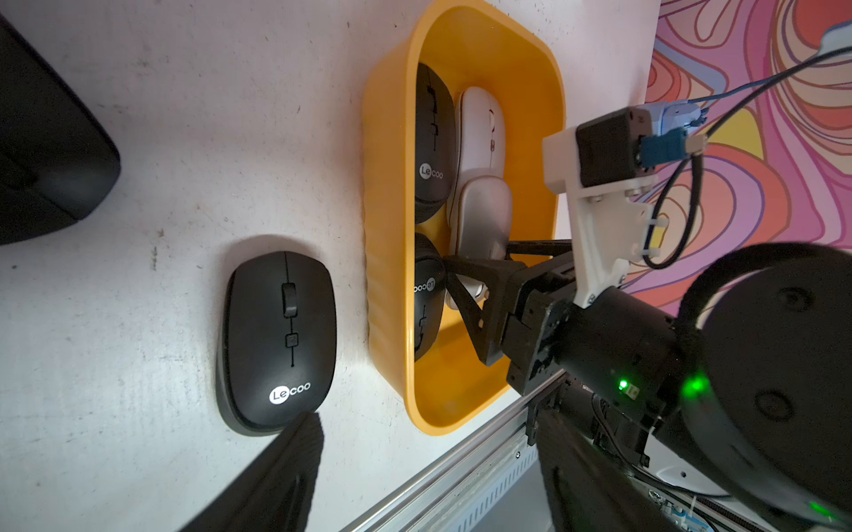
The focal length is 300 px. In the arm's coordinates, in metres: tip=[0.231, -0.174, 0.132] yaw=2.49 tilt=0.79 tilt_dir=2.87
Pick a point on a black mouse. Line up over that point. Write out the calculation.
Black mouse: at (279, 336)
Spot straight below the gripper: (309, 334)
Error right in the image: about -0.015 m
Error up in the image: about 0.003 m
Image right, in the arm's axes = (cos(yaw), sin(yaw)) = (cos(2.49), sin(2.49)) = (-0.795, 0.606)
Image up, in the arm's axes = (-sin(yaw), cos(yaw)) = (-0.606, -0.795)
Move = error right * image right + error up * image up = -0.015 * (-0.795, 0.606) + 0.003 * (-0.606, -0.795) = (0.010, -0.011) m
New position = tip + move = (0.231, -0.174) + (0.010, -0.011) = (0.241, -0.185) m
Length of the move = sqrt(0.010^2 + (-0.011)^2) = 0.015 m
Lined up before the move (within 0.02 m)? 0.015 < 0.02, so yes
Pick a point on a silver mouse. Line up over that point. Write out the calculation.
Silver mouse: at (484, 216)
Spot straight below the gripper: (309, 334)
Error right in the image: about 0.143 m
Error up in the image: about 0.053 m
Image right, in the arm's axes = (cos(yaw), sin(yaw)) = (cos(2.49), sin(2.49)) = (-0.795, 0.606)
Image up, in the arm's axes = (-sin(yaw), cos(yaw)) = (-0.606, -0.795)
Move = error right * image right + error up * image up = 0.143 * (-0.795, 0.606) + 0.053 * (-0.606, -0.795) = (-0.146, 0.045) m
New position = tip + move = (0.231, -0.174) + (-0.146, 0.045) = (0.085, -0.129) m
Length of the move = sqrt((-0.146)^2 + 0.045^2) = 0.153 m
Lined up before the move (within 0.02 m)? 0.153 >= 0.02, so no
